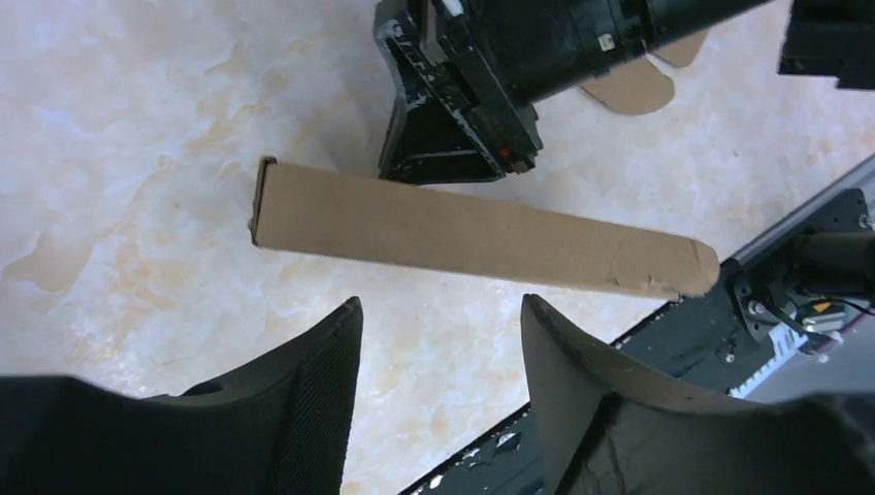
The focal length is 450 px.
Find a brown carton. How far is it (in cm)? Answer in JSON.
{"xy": [329, 213], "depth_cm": 15.6}
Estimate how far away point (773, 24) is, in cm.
41.0
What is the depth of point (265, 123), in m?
0.271
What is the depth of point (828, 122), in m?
0.446
